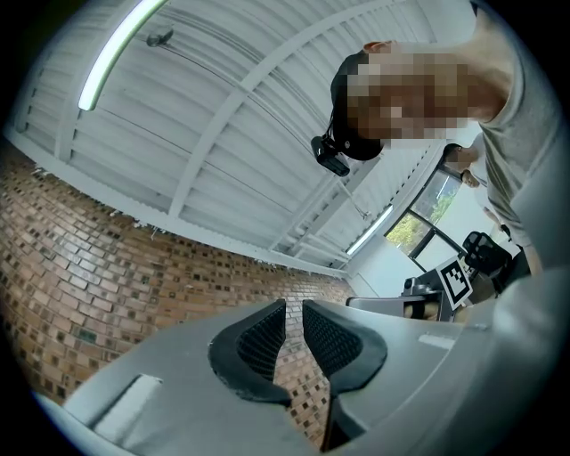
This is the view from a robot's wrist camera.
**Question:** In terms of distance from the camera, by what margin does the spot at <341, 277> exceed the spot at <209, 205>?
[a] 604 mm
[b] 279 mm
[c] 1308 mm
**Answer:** [c]

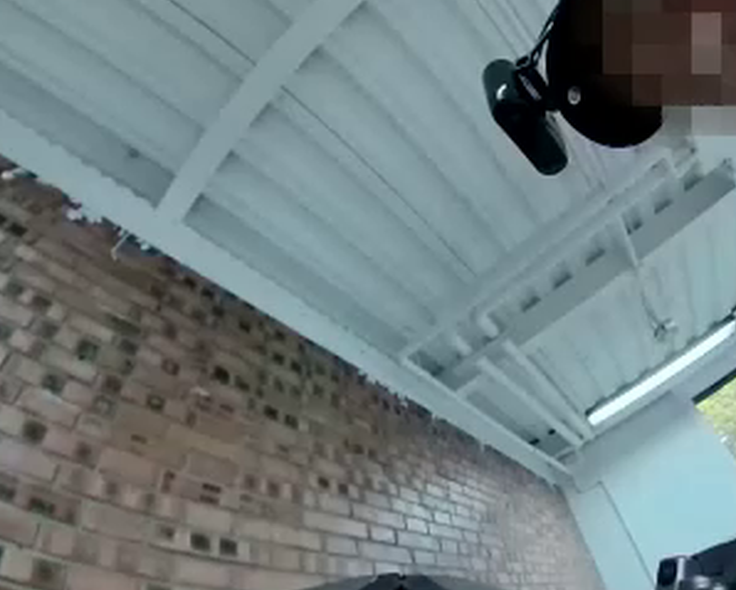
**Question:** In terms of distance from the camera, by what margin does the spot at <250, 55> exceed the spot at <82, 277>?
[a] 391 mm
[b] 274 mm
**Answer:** [a]

